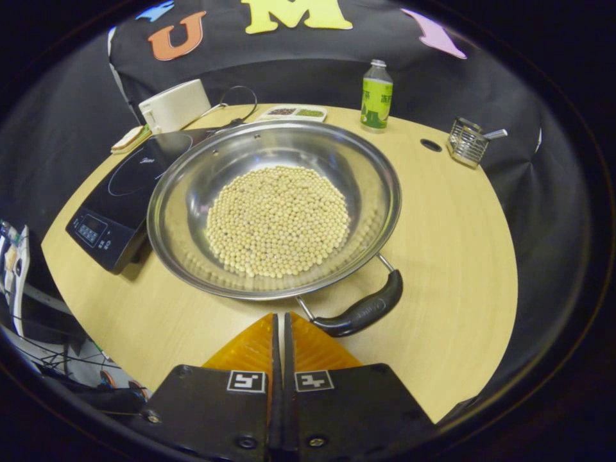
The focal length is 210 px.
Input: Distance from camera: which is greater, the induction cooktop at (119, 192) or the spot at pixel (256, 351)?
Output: the induction cooktop at (119, 192)
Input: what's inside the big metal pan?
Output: A pile of small round beige beans is in the pan.
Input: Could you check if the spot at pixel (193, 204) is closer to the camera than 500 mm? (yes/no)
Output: yes
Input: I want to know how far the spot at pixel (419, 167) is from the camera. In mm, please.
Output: ~336 mm
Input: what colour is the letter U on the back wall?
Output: orange
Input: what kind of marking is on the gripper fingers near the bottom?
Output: black and white square tags
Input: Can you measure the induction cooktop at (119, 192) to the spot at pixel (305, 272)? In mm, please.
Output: ~331 mm
